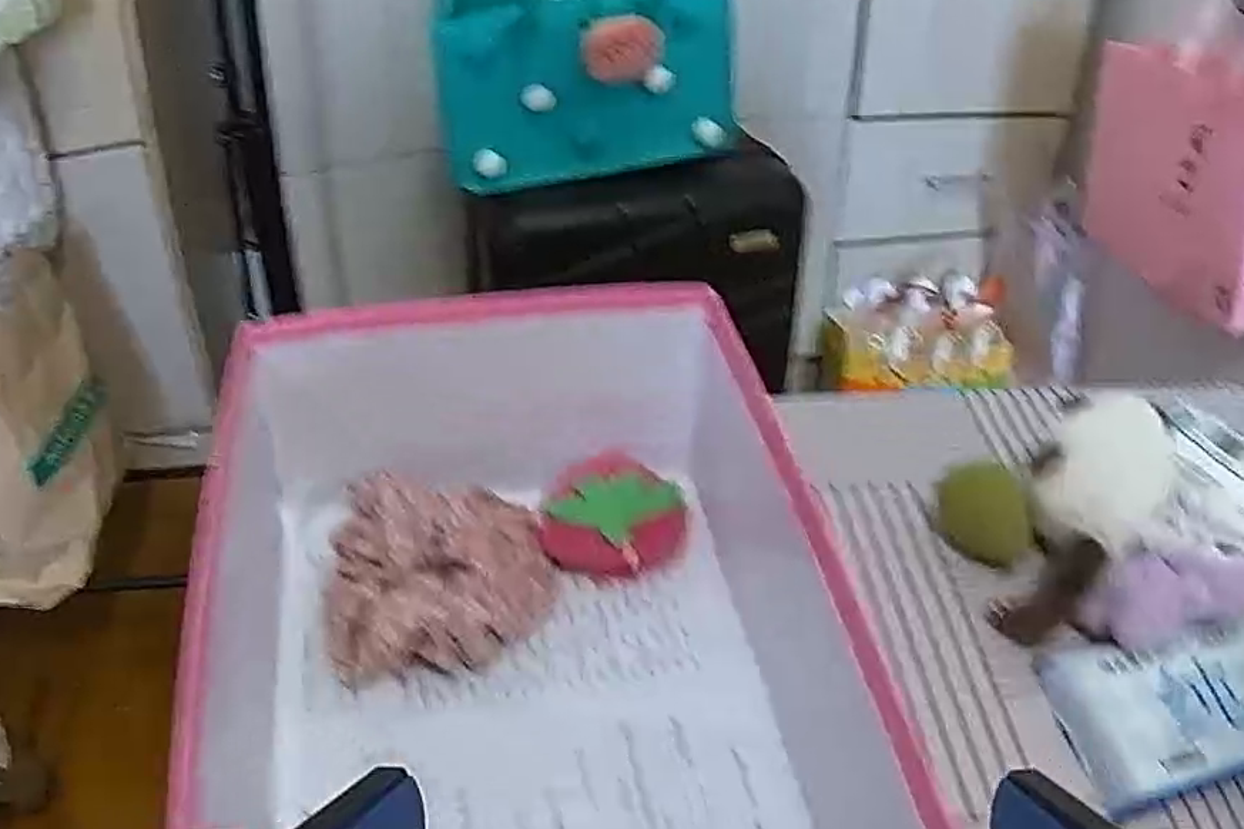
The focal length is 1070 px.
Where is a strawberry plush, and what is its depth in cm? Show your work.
Location: (616, 517)
Endpoints: (540, 514), (687, 514)
Size in pixels = 687 - 540 = 147 px
Physical size: about 6.3 cm
Distance from the camera = focal length * physical size / size in pixels = 1070 * 6.3 / 147 = 45.9 cm
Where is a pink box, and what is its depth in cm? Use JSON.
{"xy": [473, 389], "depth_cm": 45.6}
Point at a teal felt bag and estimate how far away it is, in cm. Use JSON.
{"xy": [584, 67], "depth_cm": 95.4}
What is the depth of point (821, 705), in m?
0.366
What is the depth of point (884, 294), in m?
1.475
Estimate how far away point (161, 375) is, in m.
1.338
